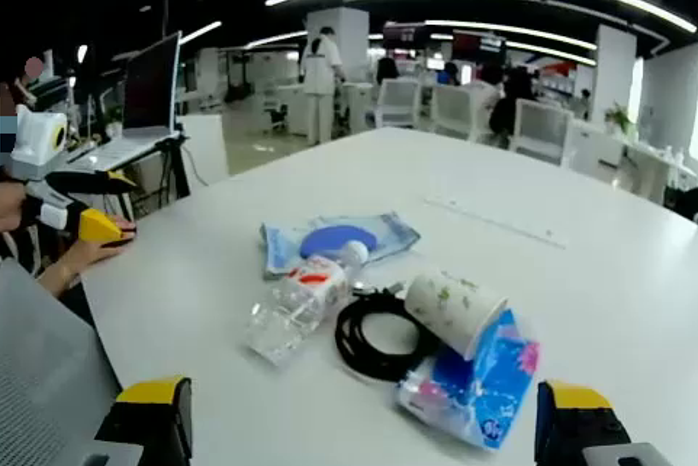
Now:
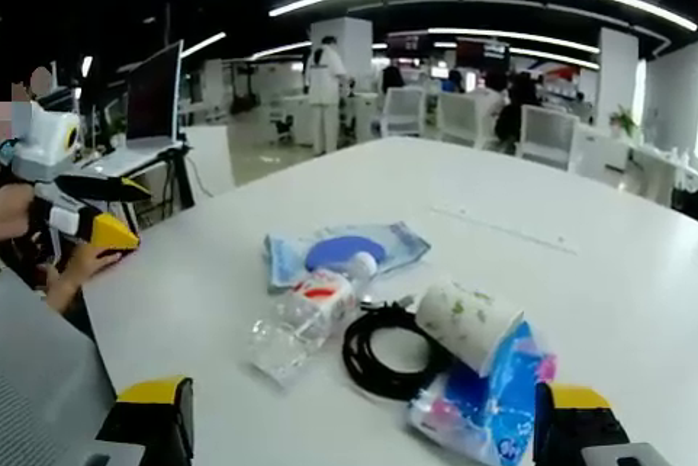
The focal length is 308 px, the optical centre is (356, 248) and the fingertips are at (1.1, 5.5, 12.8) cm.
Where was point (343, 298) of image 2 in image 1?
[336, 284]
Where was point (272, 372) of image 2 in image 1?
[267, 354]
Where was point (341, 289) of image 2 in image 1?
[334, 276]
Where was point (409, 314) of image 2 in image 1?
[399, 300]
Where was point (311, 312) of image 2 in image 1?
[305, 297]
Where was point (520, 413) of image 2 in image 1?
[503, 395]
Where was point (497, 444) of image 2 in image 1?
[480, 424]
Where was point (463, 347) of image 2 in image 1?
[449, 332]
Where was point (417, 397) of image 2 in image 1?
[405, 378]
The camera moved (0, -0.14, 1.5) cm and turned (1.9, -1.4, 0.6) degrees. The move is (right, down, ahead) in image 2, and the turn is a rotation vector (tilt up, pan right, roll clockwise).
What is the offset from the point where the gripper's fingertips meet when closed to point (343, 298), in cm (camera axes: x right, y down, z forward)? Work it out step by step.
In image 1: (336, 284)
Lens distortion: small
Without the rotation = (336, 284) rotated by (-1.9, 1.4, -0.6) degrees = (344, 295)
Parallax in y = 295 - 298 = -3 px, too small to triangulate
Depth by eye ≈ 30.1 cm
Right of the camera = (x - centre x) · depth / focal length = (343 - 356) · 30.1 / 308 = -1.3 cm
Down from the camera = (y - centre y) · depth / focal length = (298 - 248) · 30.1 / 308 = 4.9 cm
From the fingertips = (right, down, depth) - fingertips = (-1.3, 4.9, 30.1) - (1.1, 5.5, 12.8) = (-2.4, -0.6, 17.3) cm
Between the fingers? no
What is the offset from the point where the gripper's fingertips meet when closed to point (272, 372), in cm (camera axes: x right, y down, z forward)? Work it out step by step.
In image 1: (267, 354)
Lens distortion: small
Without the rotation = (267, 354) rotated by (-1.9, 1.4, -0.6) degrees = (275, 366)
Parallax in y = 366 - 372 = -6 px, too small to triangulate
Depth by eye ≈ 26.2 cm
Right of the camera ≈ -7.9 cm
Down from the camera ≈ 11.5 cm
From the fingertips = (right, down, depth) - fingertips = (-7.9, 11.5, 26.2) - (1.1, 5.5, 12.8) = (-9.0, 6.0, 13.4) cm
Between the fingers? no
